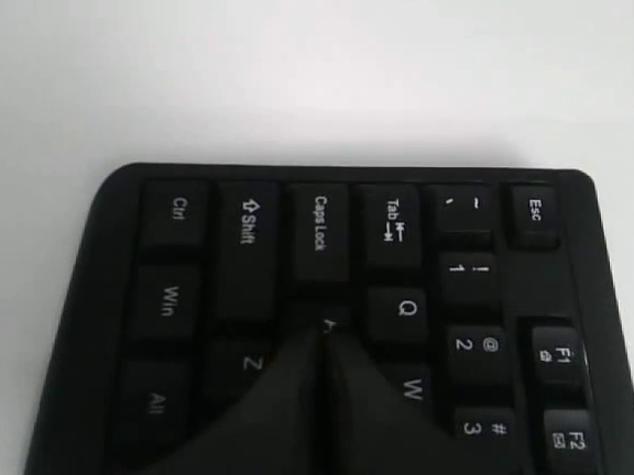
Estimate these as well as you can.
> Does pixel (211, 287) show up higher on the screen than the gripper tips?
yes
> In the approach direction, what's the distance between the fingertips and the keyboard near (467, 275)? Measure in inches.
approximately 1 inch
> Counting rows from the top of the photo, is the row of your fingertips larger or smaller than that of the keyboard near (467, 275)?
larger
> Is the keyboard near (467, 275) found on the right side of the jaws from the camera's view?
yes
